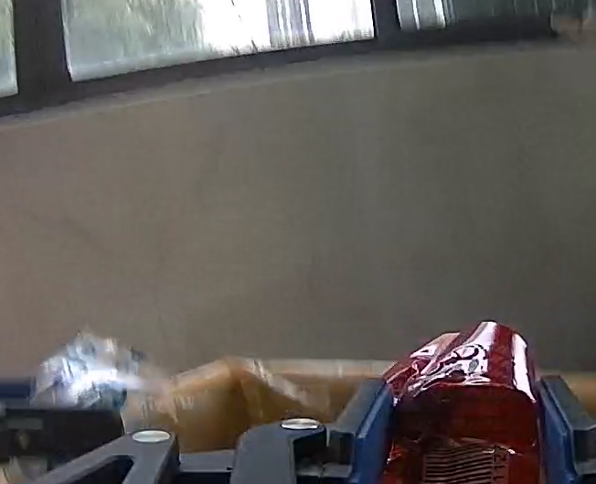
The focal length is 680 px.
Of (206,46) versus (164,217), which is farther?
(206,46)

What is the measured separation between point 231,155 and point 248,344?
343 millimetres

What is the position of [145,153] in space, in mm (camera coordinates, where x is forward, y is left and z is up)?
(1199, 276, 154)

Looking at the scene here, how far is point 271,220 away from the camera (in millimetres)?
1238

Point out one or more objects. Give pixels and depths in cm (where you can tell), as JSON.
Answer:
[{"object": "open cardboard box", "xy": [282, 384], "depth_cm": 39.0}, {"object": "barcode", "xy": [460, 462], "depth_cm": 12.4}, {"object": "white packet", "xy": [94, 375]}]

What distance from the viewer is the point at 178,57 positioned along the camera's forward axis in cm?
133.3

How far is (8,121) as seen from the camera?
117.0 centimetres

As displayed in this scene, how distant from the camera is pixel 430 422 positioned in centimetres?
12.9

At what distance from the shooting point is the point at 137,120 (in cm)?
119.3

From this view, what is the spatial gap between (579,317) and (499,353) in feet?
4.331

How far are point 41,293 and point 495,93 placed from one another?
0.941 meters

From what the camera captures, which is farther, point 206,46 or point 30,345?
point 206,46

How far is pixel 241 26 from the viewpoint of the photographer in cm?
135.9

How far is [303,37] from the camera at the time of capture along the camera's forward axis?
1.374 m

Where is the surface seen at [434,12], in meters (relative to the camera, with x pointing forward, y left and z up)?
(1.419, -0.285, 0.504)

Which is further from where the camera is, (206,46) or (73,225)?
(206,46)

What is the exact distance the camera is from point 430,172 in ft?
4.153

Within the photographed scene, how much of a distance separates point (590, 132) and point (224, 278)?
78.4 centimetres
